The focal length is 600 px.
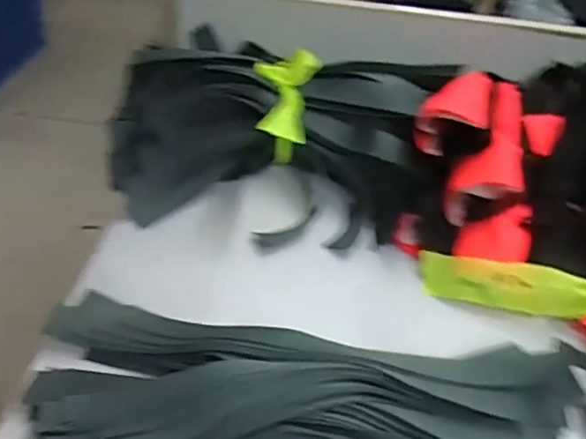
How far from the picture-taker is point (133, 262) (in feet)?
2.306

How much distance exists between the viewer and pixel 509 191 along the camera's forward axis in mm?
657

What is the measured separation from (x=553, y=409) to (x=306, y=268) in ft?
0.960

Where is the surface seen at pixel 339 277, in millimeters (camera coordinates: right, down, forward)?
(54, 68, 707)

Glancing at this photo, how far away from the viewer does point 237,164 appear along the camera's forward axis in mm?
792

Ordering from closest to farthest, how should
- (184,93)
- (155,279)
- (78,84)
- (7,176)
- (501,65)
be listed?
(155,279) < (184,93) < (501,65) < (7,176) < (78,84)

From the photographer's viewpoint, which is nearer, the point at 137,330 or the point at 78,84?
the point at 137,330

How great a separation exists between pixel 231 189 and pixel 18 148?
5.681ft

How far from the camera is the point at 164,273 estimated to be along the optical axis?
701 mm

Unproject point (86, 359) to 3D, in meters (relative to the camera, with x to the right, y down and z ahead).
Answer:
(-0.202, 0.137, 0.579)

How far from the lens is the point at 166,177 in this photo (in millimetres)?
741

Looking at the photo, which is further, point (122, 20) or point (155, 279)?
point (122, 20)

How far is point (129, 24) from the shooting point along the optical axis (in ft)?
8.888

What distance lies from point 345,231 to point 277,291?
0.376 ft

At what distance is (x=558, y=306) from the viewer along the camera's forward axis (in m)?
0.636

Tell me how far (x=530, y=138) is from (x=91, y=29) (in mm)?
2361

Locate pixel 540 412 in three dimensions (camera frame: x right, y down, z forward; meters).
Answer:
(0.225, 0.177, 0.555)

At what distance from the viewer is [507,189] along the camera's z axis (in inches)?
25.89

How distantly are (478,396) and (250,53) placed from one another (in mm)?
575

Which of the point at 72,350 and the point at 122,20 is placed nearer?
the point at 72,350

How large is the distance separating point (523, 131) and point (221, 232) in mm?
392

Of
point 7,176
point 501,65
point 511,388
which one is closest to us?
point 511,388

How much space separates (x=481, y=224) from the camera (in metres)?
0.725
